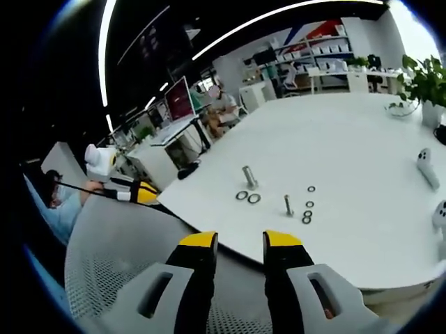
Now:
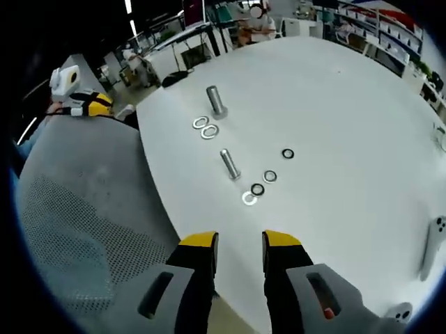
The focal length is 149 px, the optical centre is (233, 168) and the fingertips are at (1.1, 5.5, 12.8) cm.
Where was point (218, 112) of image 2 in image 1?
[252, 184]
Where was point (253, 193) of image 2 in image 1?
[305, 223]
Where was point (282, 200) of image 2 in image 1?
[325, 222]
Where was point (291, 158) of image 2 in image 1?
[314, 191]
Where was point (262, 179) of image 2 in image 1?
[306, 208]
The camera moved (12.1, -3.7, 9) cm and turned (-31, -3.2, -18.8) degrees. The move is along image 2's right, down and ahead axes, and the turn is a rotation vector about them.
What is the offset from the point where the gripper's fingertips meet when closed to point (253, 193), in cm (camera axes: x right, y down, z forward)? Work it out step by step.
Match in image 1: (305, 223)
Lens distortion: too large to triangulate
Estimated depth ≈ 19.1 cm
Right of the camera ≈ 2.5 cm
Down from the camera ≈ 3.4 cm
Offset = (right, down, depth) - fingertips = (2.5, 3.4, 19.1) - (1.1, 5.5, 12.8) = (1.4, -2.1, 6.3) cm
Between the fingers? no
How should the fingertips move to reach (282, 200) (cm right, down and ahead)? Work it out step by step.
Match in image 1: (325, 222)
Lens distortion: too large to triangulate
Estimated depth ≈ 17.8 cm
Right of the camera ≈ 6.2 cm
Down from the camera ≈ 4.1 cm
Offset = (right, down, depth) - fingertips = (6.2, 4.1, 17.8) - (1.1, 5.5, 12.8) = (5.1, -1.4, 5.0) cm
Between the fingers? no
